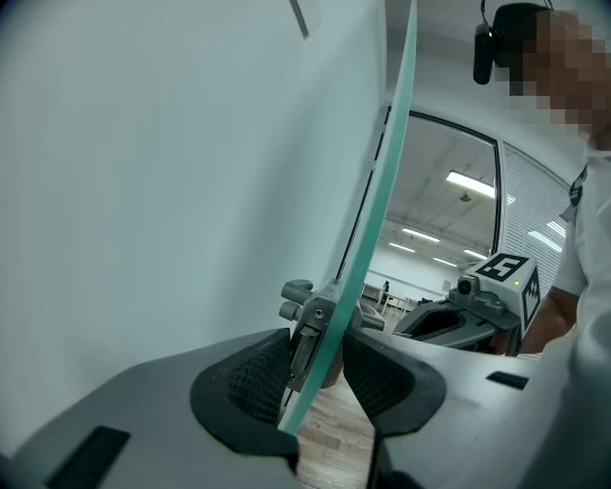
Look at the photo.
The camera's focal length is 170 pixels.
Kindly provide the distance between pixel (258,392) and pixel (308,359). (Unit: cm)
roughly 3.8 centimeters

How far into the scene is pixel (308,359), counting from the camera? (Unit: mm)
roughly 92 millimeters

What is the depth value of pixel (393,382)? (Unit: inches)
roughly 2.0 inches

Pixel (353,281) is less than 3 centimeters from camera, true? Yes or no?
no

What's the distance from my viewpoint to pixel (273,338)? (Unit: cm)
roughly 8.0 centimeters

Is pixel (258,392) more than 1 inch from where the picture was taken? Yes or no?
yes

